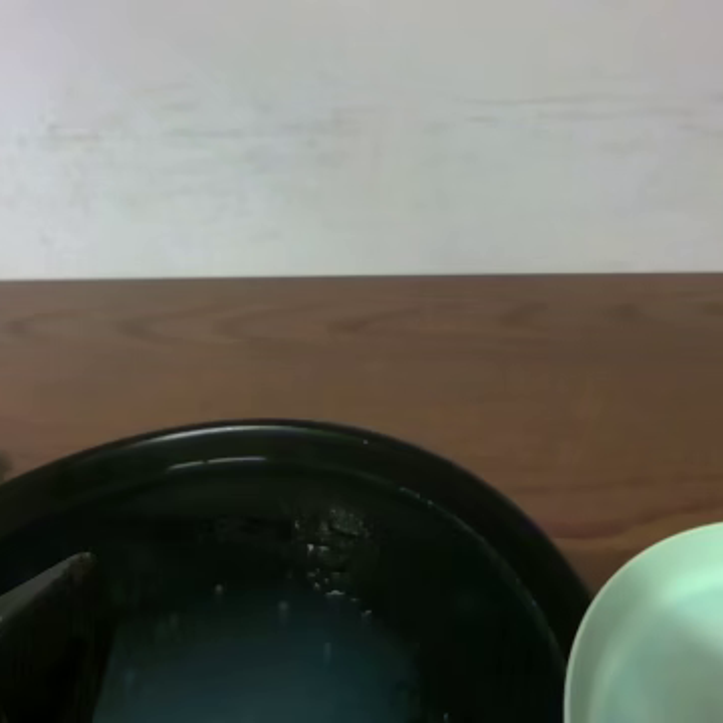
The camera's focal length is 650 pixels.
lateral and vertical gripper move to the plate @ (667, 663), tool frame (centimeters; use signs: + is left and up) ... -9.3, -13.0
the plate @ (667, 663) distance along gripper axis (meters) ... 0.099
